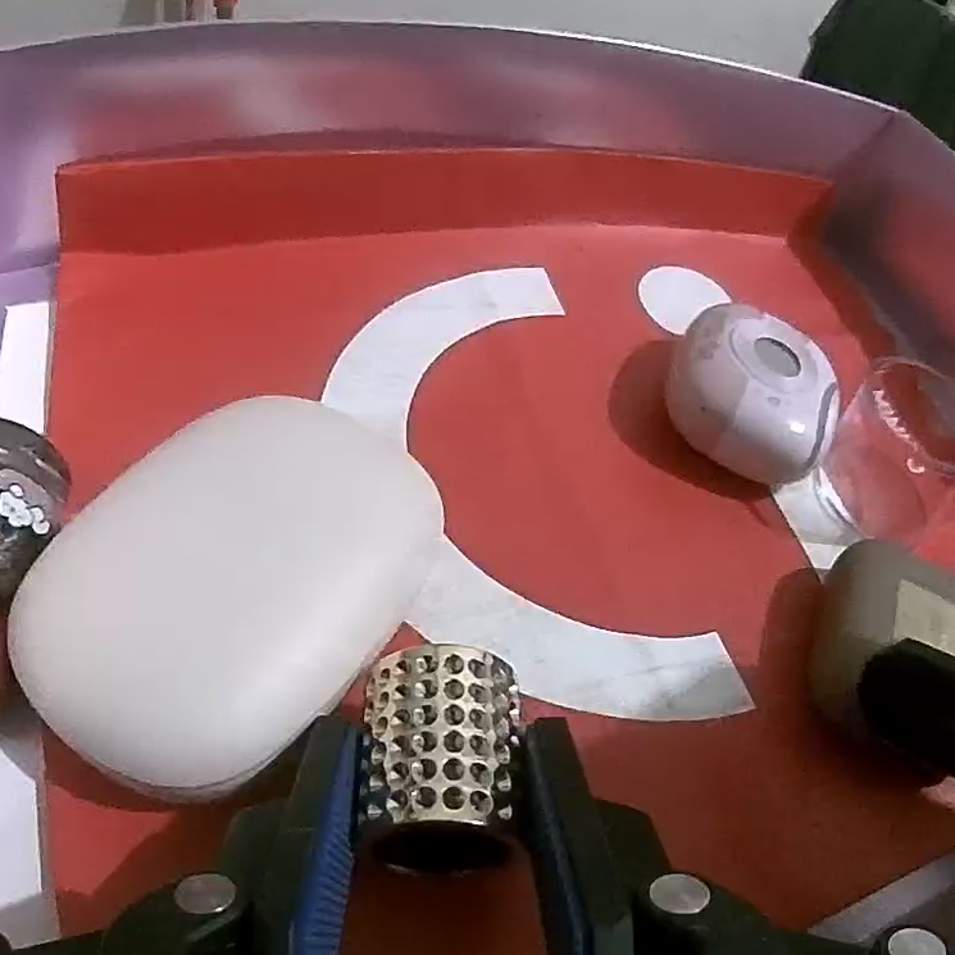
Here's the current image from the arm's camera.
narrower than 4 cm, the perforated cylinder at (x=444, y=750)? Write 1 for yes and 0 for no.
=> 1
